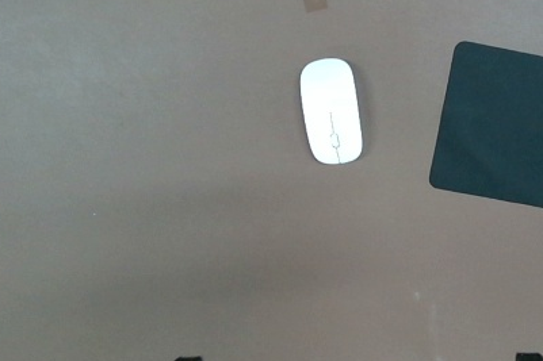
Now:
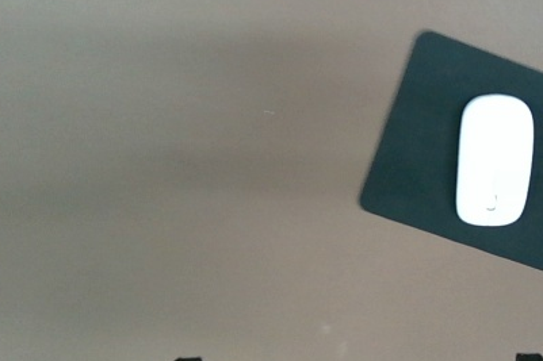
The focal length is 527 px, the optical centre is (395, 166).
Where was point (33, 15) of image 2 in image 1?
[173, 78]
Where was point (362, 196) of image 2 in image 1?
[430, 177]
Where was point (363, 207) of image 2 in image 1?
[433, 185]
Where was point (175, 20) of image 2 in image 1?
[278, 64]
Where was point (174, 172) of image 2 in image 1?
[284, 181]
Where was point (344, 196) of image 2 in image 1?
[418, 179]
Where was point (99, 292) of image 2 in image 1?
[229, 295]
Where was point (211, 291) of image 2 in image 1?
[320, 278]
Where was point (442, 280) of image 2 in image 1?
[504, 236]
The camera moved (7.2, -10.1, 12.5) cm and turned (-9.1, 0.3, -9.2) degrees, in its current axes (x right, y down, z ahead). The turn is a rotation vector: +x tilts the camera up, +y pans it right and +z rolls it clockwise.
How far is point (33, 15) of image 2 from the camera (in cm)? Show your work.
In image 1: (173, 78)
Lens distortion: small
Without the rotation = (173, 78) rotated by (9.1, -0.3, 9.2) degrees = (184, -48)
Disparity in x = 184 - 33 = 151 px
Pixels from centre = 184 - 395 = -211 px
Depth = (focal length × move right - pixels from centre × move ahead) / disparity = (527 × 7.2 - (-211) × 12.5) / 151 = (3794.4 - (-2637.5)) / 151 = 6431.9 / 151 = 42.6 cm
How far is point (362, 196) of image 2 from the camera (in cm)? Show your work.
In image 1: (430, 177)
Lens distortion: small
Without the rotation = (430, 177) rotated by (9.1, -0.3, 9.2) degrees = (432, 99)
Disparity in y = 99 - 196 = -97 px
Pixels from centre = 99 - 166 = -67 px
Depth = (focal length × move down - pixels from centre × move ahead) / disparity = (527 × (-10.1) - (-67) × 12.5) / (-97) = (-5322.7 - (-837.5)) / (-97) = -4485.2 / (-97) = 46.2 cm
